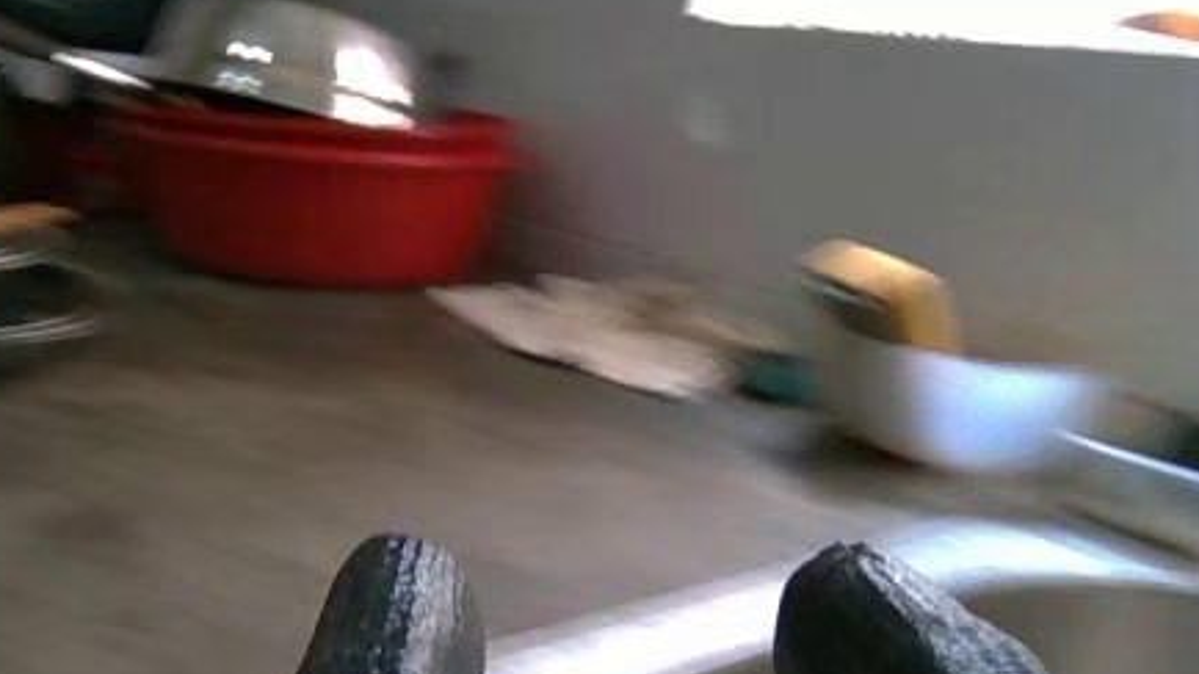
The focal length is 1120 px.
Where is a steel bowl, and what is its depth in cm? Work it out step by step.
Pixel: (294, 53)
Edge pixels: (161, 23), (419, 81)
Apparent size = √((419 - 161)² + (81 - 23)²) = 264 px
Real size ≈ 18.2 cm
Depth = focal length · real size / apparent size = 1120 · 18.2 / 264 = 77.2 cm
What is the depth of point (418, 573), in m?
0.093
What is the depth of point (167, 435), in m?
0.434
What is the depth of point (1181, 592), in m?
0.406
